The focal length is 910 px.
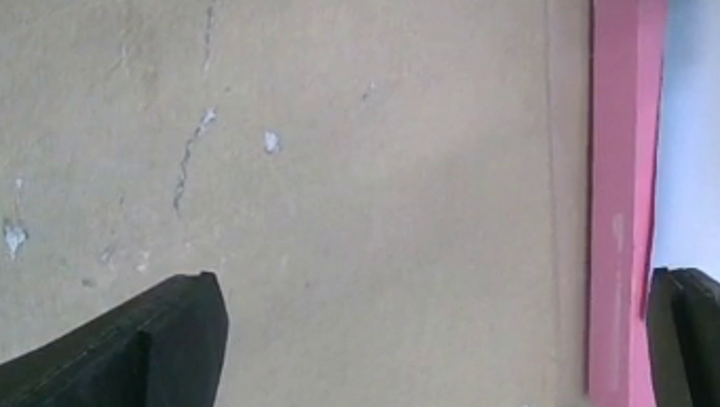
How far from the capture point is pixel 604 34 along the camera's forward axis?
0.34m

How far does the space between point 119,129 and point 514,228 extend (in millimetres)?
156

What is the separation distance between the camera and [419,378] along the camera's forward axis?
315 millimetres

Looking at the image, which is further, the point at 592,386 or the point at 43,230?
the point at 592,386

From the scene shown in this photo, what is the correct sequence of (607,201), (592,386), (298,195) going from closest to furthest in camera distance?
(298,195)
(607,201)
(592,386)

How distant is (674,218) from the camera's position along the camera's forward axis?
1.292ft

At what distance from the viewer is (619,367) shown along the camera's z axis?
1.190 feet

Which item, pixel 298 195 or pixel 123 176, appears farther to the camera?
pixel 298 195

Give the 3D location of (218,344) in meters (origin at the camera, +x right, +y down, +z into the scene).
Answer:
(-0.022, 0.023, 0.153)

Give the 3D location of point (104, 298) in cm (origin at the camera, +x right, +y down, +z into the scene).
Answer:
(-6.2, 2.3, 23.7)

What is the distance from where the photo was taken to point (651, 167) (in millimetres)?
343

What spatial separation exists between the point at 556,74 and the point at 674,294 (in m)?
0.21

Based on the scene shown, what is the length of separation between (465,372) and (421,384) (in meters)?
0.02

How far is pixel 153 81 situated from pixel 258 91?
31mm

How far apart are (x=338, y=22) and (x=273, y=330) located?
0.300ft

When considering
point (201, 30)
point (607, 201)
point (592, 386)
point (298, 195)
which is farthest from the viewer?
point (592, 386)

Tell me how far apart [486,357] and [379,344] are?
0.06 metres

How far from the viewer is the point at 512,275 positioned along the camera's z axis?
33.6cm

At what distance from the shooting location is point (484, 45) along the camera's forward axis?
0.30 m

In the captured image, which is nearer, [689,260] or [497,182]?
[497,182]

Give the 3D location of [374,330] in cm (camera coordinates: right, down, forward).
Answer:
(0.6, 4.0, 29.7)

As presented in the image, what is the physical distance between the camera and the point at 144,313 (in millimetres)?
126

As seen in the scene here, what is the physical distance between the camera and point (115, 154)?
0.23 meters
